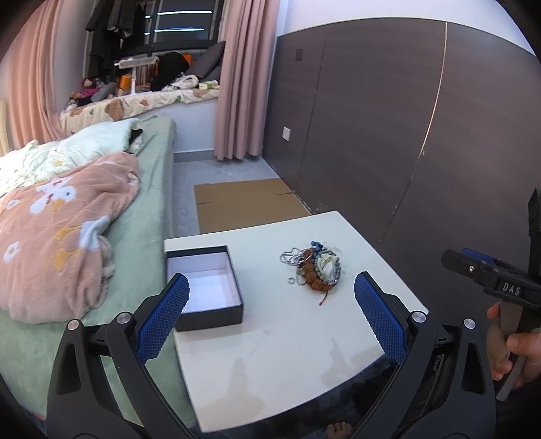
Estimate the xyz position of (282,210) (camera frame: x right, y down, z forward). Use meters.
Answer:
(0.073, -0.036, 1.322)

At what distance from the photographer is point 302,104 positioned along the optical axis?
1.232 meters

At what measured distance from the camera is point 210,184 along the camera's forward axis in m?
1.480

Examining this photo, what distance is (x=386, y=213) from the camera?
0.784 metres

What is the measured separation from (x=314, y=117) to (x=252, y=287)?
1117 millimetres

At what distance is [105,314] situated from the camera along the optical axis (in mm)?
237

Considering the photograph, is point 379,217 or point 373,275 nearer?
point 373,275

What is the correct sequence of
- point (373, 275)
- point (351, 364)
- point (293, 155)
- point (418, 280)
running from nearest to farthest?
point (351, 364), point (373, 275), point (418, 280), point (293, 155)

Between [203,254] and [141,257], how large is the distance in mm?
152

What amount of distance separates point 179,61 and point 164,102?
0.660 meters

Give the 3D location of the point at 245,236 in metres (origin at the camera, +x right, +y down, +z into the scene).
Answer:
(-0.054, 0.042, 0.448)

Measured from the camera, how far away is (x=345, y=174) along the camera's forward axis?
0.994m

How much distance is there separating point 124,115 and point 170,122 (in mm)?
533

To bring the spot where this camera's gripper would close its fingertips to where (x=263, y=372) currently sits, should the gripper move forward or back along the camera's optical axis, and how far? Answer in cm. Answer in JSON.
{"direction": "forward", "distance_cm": 9.6}

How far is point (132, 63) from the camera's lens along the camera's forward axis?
106.8 centimetres

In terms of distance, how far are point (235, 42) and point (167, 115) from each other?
812mm

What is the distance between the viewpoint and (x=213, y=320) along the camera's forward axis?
256mm

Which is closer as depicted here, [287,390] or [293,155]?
[287,390]

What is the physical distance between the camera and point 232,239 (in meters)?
0.434

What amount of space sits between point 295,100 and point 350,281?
51.61 inches

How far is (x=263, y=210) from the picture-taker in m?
1.299

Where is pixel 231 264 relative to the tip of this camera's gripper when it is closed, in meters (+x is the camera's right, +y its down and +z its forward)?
(-0.059, 0.038, 0.175)

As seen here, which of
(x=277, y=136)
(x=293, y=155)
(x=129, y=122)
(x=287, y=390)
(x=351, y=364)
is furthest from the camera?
(x=277, y=136)

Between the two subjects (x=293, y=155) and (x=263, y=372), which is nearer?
(x=263, y=372)

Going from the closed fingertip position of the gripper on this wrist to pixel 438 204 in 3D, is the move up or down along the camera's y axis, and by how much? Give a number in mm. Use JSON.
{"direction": "up", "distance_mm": 78}

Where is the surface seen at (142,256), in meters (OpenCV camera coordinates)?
(-0.259, 0.080, 0.360)

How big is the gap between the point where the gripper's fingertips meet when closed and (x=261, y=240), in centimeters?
31.4
